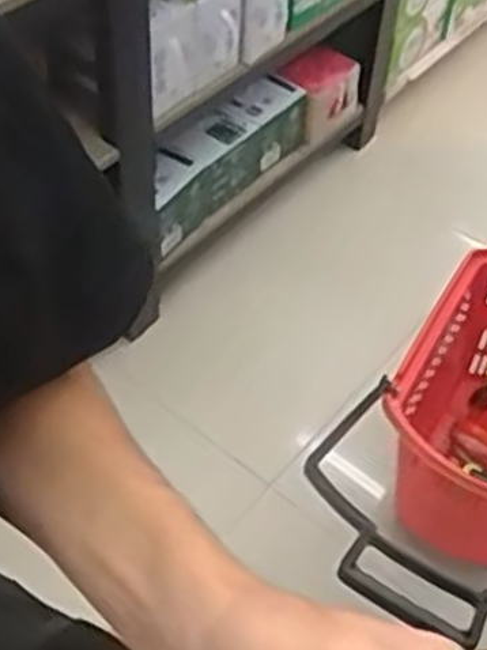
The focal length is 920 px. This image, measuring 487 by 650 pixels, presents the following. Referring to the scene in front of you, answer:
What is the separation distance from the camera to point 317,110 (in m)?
1.787

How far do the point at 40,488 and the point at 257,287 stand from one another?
5.410 ft

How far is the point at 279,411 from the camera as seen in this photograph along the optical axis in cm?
196.6

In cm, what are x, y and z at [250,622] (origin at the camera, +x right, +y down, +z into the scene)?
(0.3, 9.5, 30.8)

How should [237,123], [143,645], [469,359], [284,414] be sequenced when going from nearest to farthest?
[143,645], [469,359], [237,123], [284,414]

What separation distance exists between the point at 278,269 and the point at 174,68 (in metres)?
0.736

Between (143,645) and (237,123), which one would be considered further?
(237,123)

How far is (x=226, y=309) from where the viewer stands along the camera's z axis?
202.0cm

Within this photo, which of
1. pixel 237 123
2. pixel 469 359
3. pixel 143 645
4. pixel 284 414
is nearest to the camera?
pixel 143 645

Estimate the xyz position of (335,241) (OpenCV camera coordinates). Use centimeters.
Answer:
(20.4, -18.7, 202.3)

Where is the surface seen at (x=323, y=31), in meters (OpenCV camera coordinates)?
(0.160, -0.590, 1.792)

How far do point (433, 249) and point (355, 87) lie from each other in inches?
15.66

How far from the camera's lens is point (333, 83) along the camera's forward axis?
5.803ft

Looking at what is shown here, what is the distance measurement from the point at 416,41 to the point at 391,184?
1.046 feet

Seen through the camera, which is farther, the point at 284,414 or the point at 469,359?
the point at 284,414

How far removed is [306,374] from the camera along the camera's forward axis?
1.974 meters

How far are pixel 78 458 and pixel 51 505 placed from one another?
21 mm

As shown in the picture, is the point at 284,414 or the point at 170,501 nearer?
the point at 170,501

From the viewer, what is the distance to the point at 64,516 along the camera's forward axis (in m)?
0.387

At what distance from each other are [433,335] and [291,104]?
51.7 centimetres

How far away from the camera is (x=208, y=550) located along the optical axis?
0.352 meters

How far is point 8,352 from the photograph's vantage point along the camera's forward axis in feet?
1.143

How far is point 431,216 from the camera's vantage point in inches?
78.63
